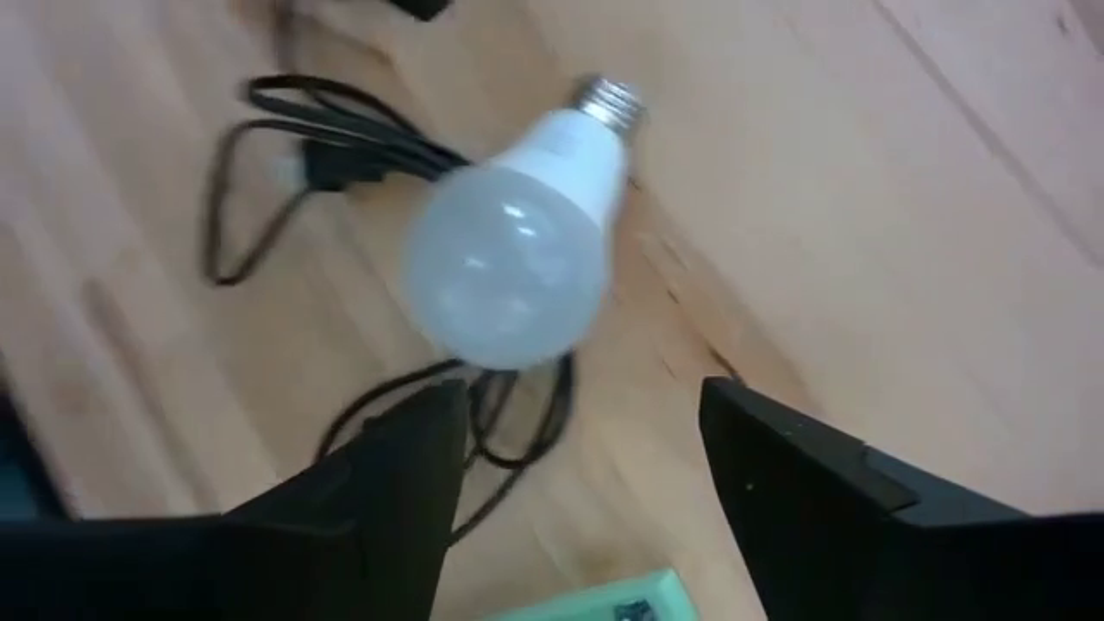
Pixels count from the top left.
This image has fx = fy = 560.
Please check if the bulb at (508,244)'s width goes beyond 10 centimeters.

No.

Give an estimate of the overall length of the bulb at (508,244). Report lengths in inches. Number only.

3

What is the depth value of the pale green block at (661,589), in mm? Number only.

184

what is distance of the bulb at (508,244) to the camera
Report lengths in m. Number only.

0.14

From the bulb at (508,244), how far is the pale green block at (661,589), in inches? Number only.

5

